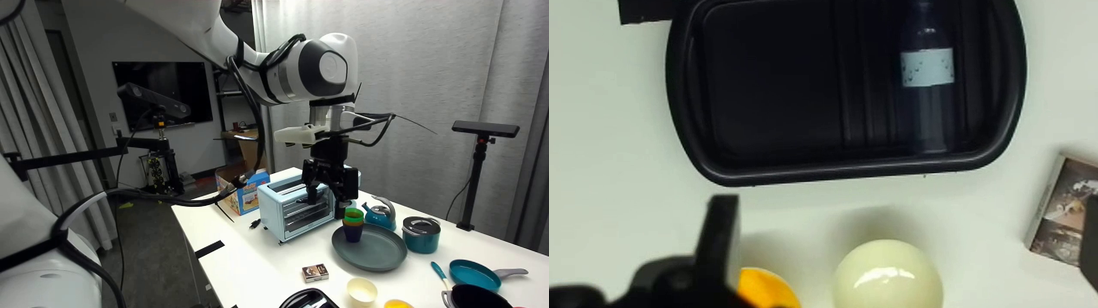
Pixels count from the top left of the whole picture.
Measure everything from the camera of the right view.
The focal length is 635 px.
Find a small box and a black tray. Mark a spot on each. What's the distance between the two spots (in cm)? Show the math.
Small box: pixel (1064, 210), depth ≈ 46.4 cm
Black tray: pixel (775, 80), depth ≈ 49.3 cm
Difference in the image plane ≈ 23.3 cm
Depth difference = 49.3 - 46.4 = 2.9 cm
Total distance = √(difference in the image plane² + depth difference²) = √(23.3² + 2.9²) = 23.5 cm
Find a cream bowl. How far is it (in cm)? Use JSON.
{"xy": [888, 294], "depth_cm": 48.4}
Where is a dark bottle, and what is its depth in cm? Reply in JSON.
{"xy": [926, 68], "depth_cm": 44.1}
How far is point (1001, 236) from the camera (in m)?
0.487
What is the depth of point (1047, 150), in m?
0.476
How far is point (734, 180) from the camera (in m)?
0.474
